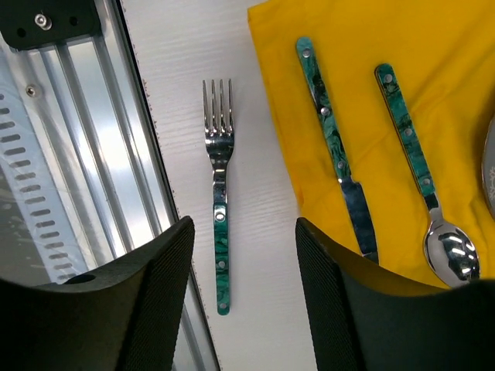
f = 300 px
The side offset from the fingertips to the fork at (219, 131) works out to 0.9 in left.
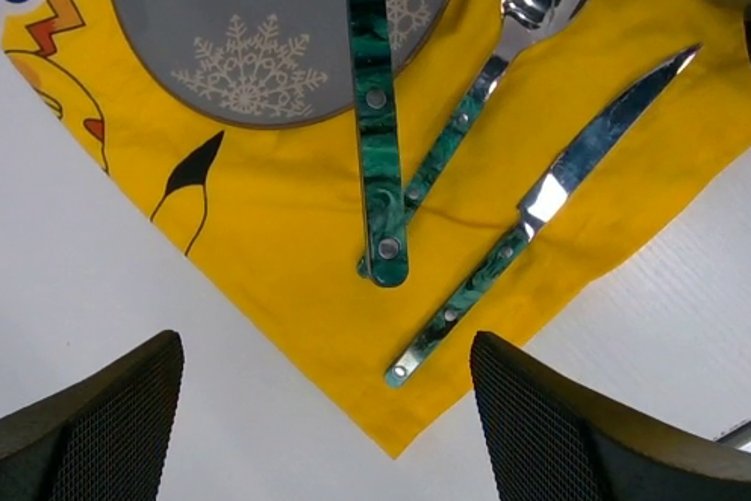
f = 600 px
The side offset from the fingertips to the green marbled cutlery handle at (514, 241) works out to 3.8 in right.
